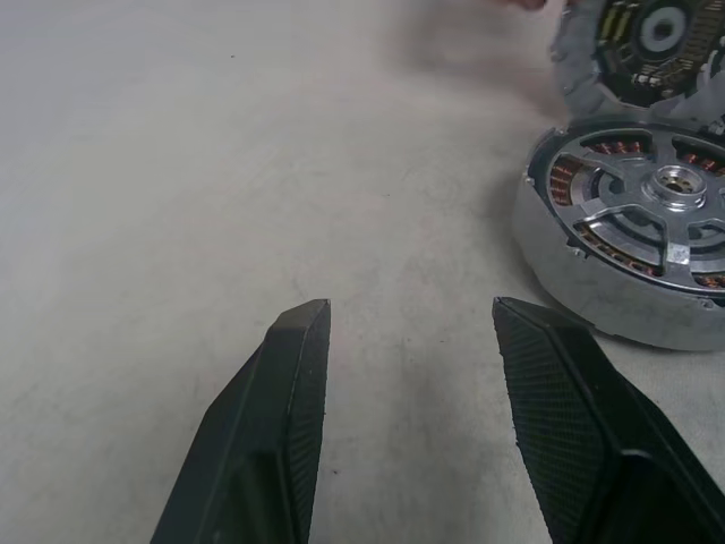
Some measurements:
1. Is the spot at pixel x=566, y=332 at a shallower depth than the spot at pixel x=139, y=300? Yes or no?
Yes.
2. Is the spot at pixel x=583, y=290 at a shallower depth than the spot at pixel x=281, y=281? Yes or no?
Yes.
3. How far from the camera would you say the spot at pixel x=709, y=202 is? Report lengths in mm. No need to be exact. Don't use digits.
One hundred forty-six millimetres.
